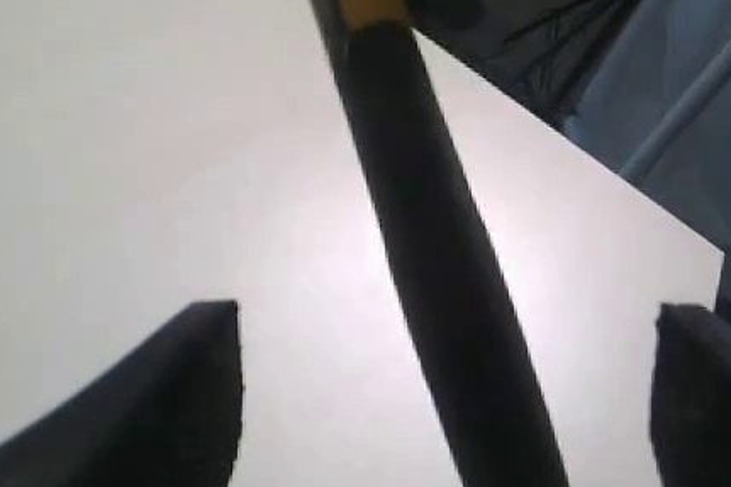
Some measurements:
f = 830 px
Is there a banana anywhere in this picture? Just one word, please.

No

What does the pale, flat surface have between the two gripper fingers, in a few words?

A long, dark, bar-like object

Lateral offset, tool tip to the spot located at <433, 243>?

0.003 m to the left

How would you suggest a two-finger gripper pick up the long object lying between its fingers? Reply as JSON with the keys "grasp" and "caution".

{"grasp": "close the fingers across its narrow width, on the dark section", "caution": "it is long, so lift slowly in case it tilts or swings"}

